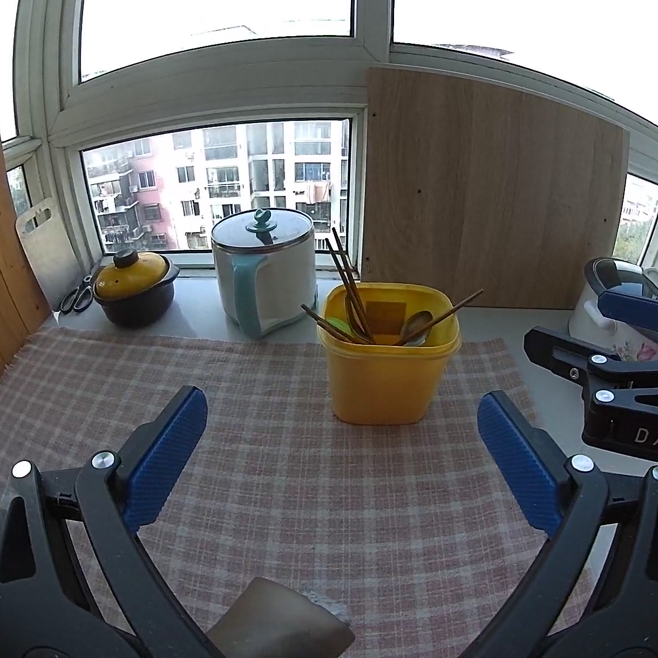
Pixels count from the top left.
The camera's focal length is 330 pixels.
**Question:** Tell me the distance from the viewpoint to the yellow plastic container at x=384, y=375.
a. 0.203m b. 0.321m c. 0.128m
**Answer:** b. 0.321m

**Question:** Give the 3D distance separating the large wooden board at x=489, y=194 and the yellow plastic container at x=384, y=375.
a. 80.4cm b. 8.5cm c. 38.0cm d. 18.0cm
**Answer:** c. 38.0cm

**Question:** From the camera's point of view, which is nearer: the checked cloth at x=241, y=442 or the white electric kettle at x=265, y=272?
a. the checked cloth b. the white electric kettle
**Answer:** a. the checked cloth

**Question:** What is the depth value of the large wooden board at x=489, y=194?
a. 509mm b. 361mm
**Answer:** a. 509mm

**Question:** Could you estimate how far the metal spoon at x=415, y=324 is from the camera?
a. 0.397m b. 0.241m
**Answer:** a. 0.397m

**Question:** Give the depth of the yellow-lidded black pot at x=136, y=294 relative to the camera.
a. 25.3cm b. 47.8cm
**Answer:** b. 47.8cm

